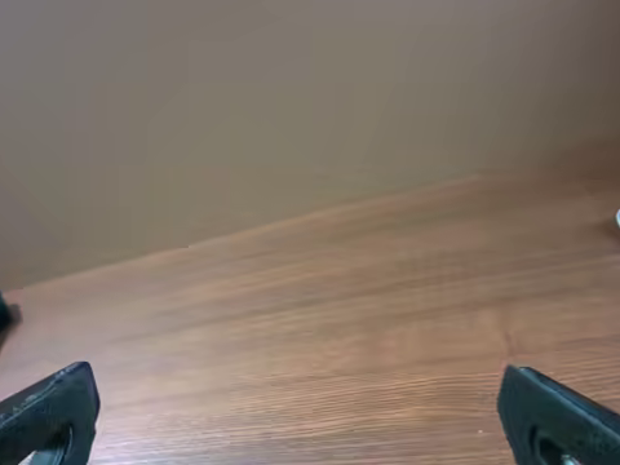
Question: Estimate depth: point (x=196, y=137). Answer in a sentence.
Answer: Relative to the camera, point (x=196, y=137) sits at a depth of 58.9 centimeters.

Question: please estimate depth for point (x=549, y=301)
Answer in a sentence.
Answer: Point (x=549, y=301) lies at roughly 33.5 centimeters from the camera.

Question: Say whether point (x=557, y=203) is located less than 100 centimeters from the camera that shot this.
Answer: yes

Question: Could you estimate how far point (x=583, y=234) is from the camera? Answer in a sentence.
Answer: Point (x=583, y=234) lies at roughly 39.2 centimeters from the camera.

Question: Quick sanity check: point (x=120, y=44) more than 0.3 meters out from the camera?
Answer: yes

